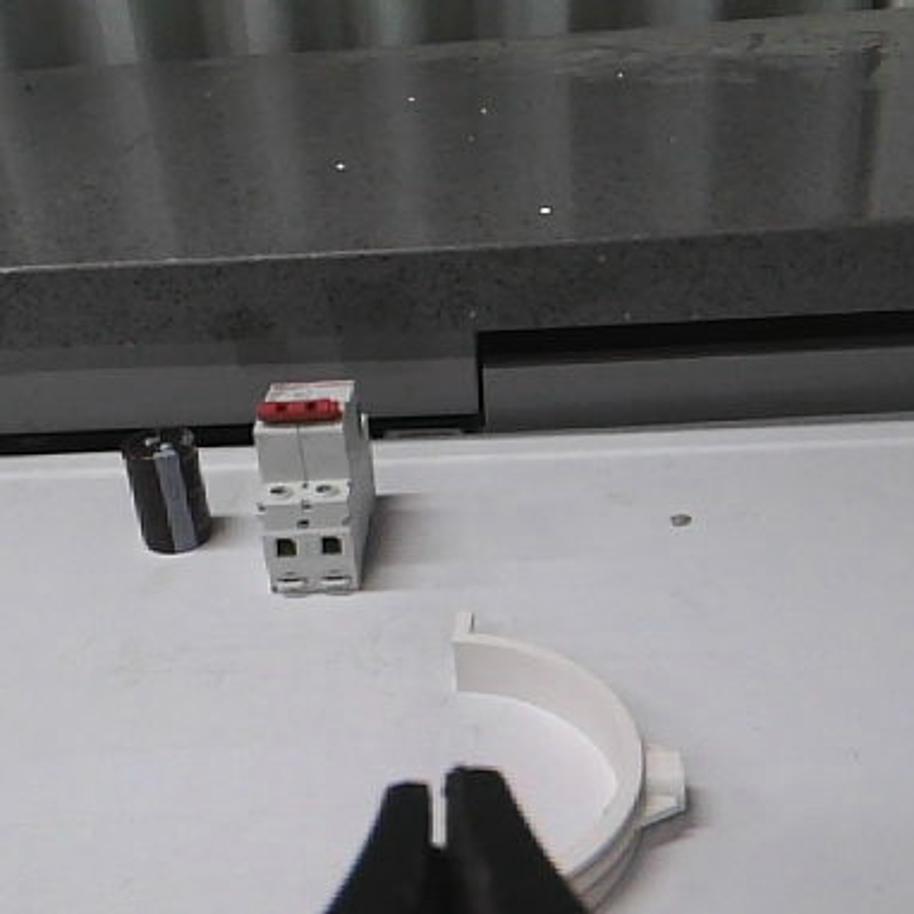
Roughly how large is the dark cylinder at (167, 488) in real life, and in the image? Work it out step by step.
Real size ≈ 5.1 cm
Edges: (155, 432), (182, 551)
Apparent size = √((182 − 155)² + (551 − 432)²) = 122 px
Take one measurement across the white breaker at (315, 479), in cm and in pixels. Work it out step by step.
Real size ≈ 8.3 cm
Edges: (309, 384), (323, 592)
Apparent size = √((323 − 309)² + (592 − 384)²) = 208 px
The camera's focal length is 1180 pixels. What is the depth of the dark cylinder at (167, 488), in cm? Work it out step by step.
Depth = focal length × real size ÷ apparent size = 1180 × 5.1 ÷ 122 = 49.3 cm
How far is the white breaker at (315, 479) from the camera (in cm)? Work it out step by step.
Depth = focal length × real size ÷ apparent size = 1180 × 8.3 ÷ 208 = 47.1 cm
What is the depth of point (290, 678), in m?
0.421
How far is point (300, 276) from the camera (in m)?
0.532
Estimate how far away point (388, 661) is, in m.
0.425
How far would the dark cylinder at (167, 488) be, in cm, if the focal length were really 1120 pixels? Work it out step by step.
Depth = focal length × real size ÷ apparent size = 1120 × 5.1 ÷ 122 = 46.8 cm
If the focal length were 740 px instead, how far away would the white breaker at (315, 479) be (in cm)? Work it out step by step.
Depth = focal length × real size ÷ apparent size = 740 × 8.3 ÷ 208 = 29.5 cm
